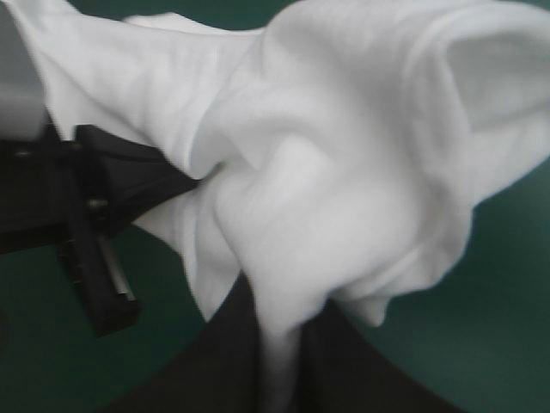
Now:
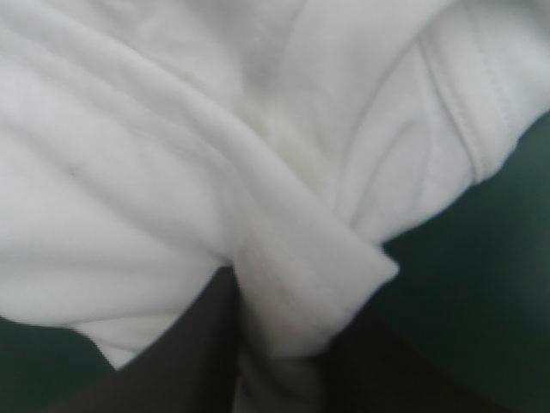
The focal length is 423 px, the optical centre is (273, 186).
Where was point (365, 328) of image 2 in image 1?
on the gripper
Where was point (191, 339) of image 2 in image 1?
on the gripper
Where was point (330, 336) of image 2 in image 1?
on the gripper
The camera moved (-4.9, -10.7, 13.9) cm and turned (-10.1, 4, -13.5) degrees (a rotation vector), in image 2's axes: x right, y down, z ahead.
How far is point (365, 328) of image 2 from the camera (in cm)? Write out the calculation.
Same point in image 1: it moves with the camera, so can't triangulate
Depth by eye ~ 8.7 cm
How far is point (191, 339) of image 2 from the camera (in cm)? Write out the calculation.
Same point in image 1: it moves with the camera, so can't triangulate
Depth by eye ~ 8.1 cm
